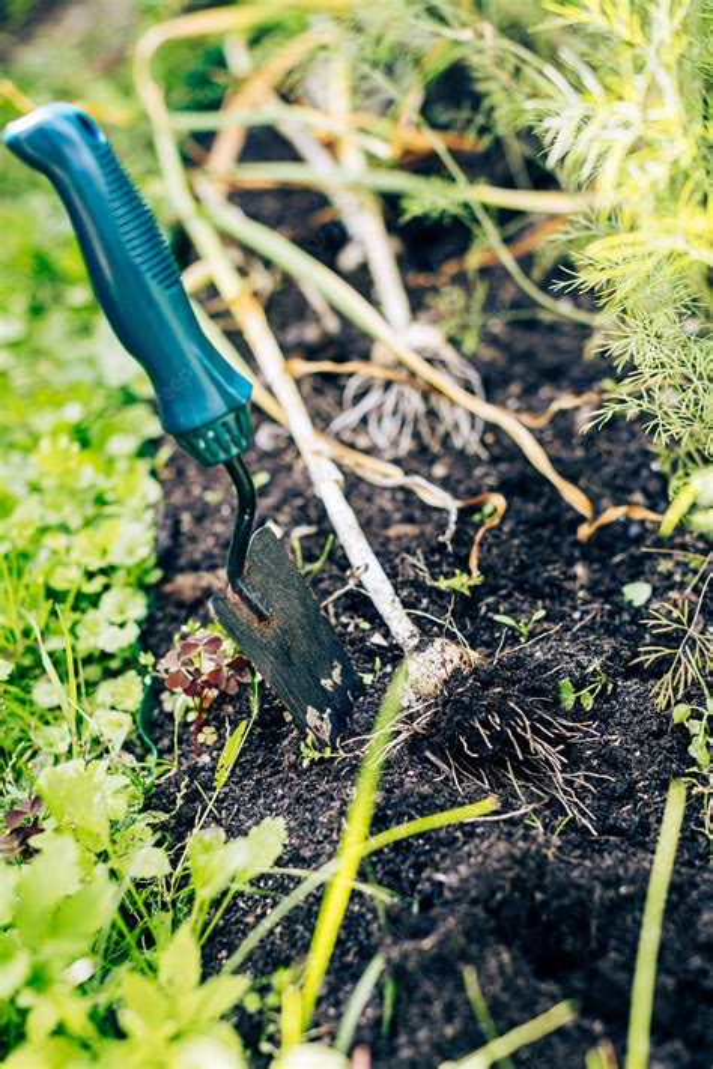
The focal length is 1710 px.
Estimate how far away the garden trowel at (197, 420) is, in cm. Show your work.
Endpoints: (57, 103), (338, 737)
Real span ≈ 24.5 cm
Apparent span = √((338 - 57)² + (737 - 103)²) = 693 px
Depth = focal length × real span / apparent span = 1710 × 24.5 / 693 = 60.5 cm
